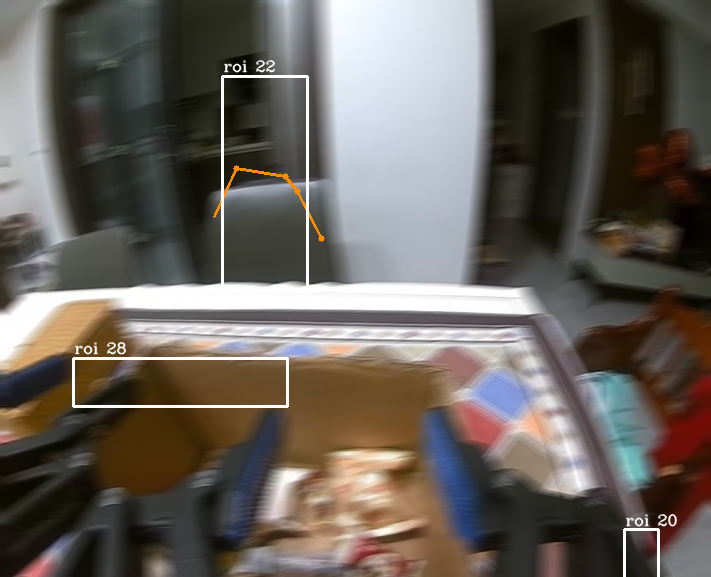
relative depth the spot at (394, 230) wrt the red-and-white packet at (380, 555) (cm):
117
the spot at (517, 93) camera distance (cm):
286
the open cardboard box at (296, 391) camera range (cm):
23
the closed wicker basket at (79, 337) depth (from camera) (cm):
34
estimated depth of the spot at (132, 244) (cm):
76
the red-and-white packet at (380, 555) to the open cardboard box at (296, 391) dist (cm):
14
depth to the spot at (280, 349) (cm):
46
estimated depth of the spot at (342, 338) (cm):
48
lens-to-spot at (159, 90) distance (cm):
113
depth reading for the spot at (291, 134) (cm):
133
